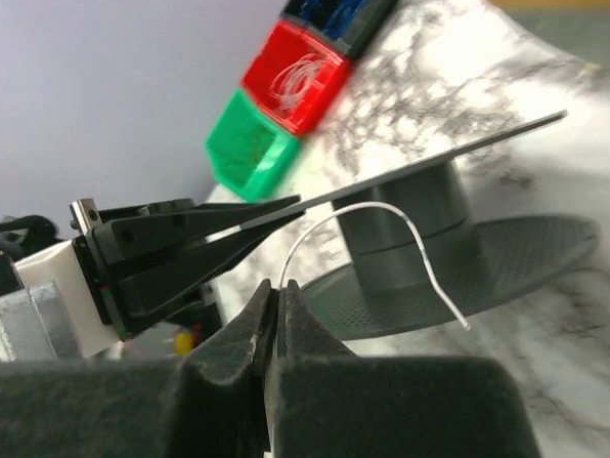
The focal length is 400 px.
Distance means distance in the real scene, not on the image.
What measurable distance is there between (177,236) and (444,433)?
21.2 centimetres

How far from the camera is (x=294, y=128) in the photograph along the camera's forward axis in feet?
1.828

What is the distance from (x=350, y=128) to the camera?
51.9 centimetres

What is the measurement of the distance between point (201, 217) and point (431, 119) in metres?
0.282

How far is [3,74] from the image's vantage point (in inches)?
25.44

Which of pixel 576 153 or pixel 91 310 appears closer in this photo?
pixel 91 310

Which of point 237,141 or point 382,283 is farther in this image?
point 237,141

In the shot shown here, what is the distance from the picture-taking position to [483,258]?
0.220m

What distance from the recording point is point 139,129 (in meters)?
0.765

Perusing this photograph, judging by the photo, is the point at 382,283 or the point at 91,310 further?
the point at 382,283

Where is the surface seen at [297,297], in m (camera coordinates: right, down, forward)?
(-0.002, 0.021, 0.121)

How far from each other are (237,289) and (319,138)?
0.252 meters

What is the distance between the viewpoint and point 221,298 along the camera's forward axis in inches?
24.95

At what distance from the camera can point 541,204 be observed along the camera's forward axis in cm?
29.7

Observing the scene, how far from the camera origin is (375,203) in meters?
0.226

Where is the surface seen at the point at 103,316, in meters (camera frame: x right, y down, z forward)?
(-0.102, 0.044, 0.201)

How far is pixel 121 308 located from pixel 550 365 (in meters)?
0.263
